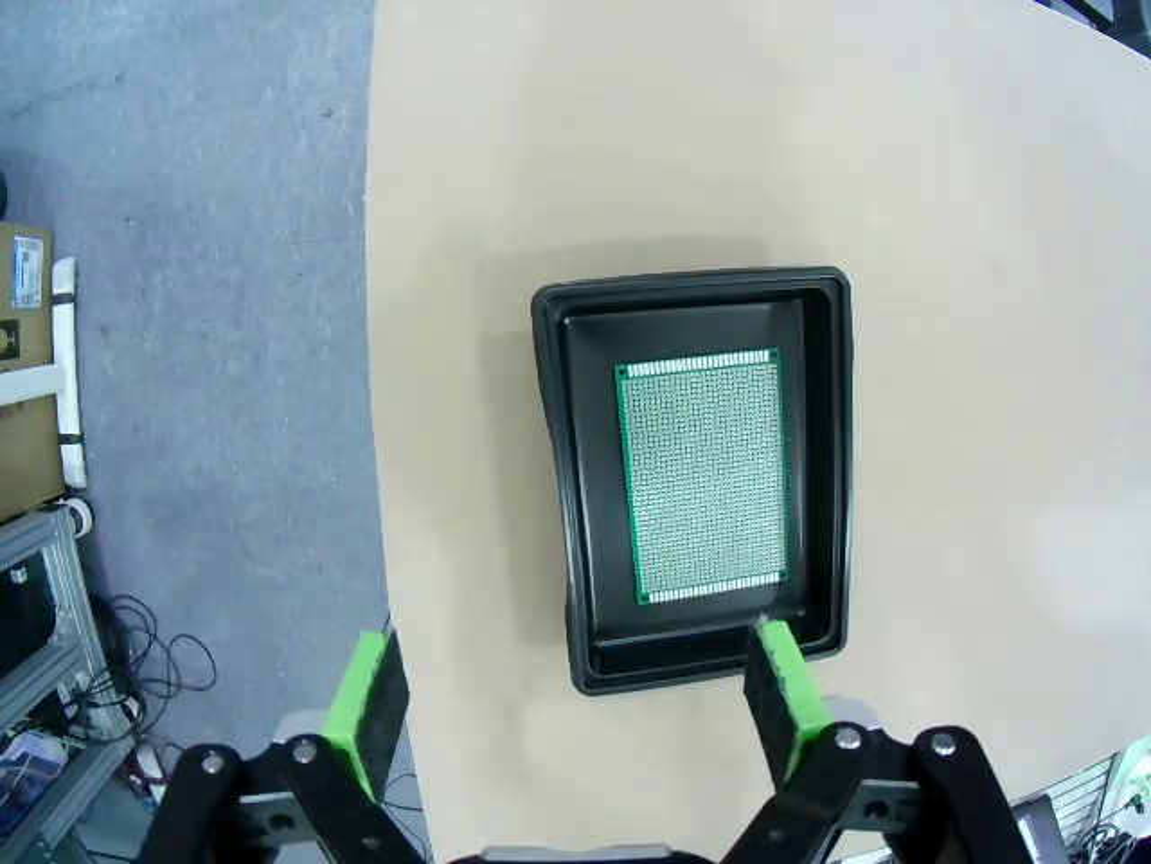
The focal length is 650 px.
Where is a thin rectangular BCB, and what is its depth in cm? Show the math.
Location: (702, 472)
Edges: (625, 484), (785, 469)
Size in the image = √((785 - 625)² + (484 - 469)²) = 161 px
Actual size ≈ 8.0 cm
Distance = focal length × actual size / size in the image = 650 × 8.0 / 161 = 32.3 cm
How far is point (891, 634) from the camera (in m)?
0.337
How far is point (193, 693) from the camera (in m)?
1.241
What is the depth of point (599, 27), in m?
0.264
